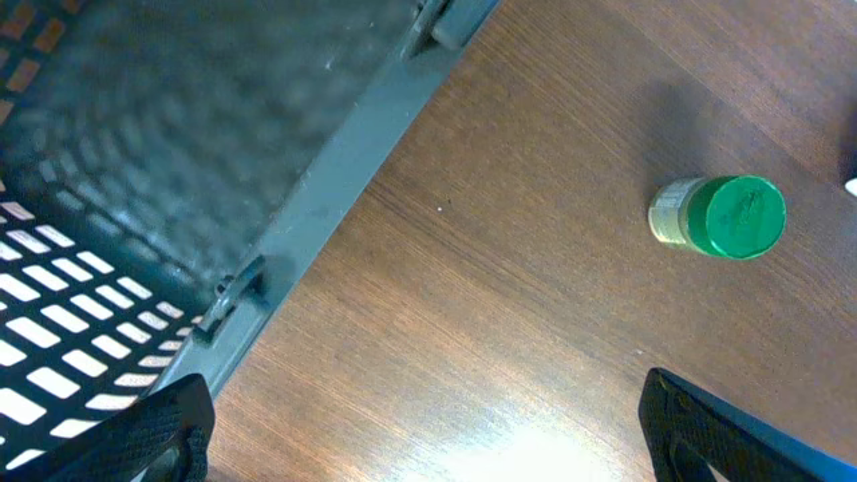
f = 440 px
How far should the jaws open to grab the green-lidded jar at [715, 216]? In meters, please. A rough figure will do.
Roughly 0.06 meters.
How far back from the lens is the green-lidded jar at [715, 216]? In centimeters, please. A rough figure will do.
The depth is 34 centimeters.
